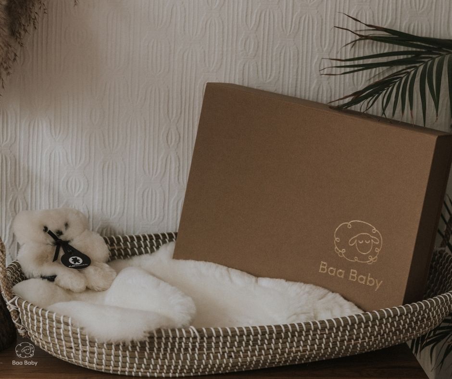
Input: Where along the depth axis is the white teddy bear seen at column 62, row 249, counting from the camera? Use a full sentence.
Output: From the viewpoint of this photo, the white teddy bear seen at column 62, row 249 is 1.30 m away.
